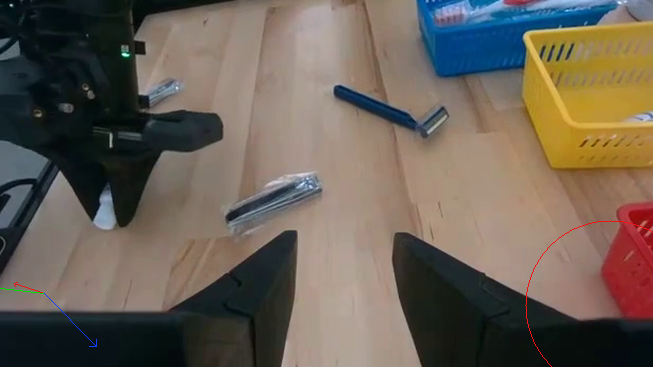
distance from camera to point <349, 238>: 25.3 centimeters
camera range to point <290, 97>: 36.0 centimeters
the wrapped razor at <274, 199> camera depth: 27.2 centimeters
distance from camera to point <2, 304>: 25.4 centimeters
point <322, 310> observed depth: 22.4 centimeters
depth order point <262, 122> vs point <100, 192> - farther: Point <262, 122>
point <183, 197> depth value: 29.6 centimeters
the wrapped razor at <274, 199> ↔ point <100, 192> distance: 13.9 centimeters
